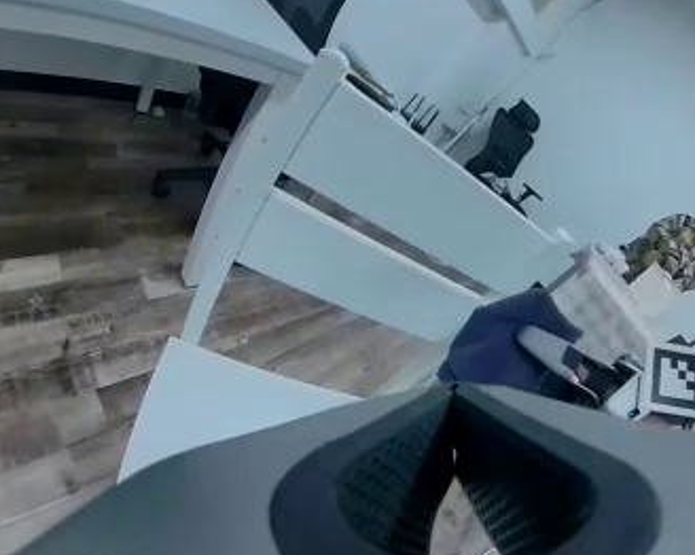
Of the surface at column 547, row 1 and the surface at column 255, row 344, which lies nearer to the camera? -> The surface at column 255, row 344
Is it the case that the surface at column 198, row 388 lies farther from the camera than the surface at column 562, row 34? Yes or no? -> No
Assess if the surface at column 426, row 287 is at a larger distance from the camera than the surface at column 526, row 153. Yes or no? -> No
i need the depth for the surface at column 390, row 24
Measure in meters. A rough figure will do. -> 1.5 m
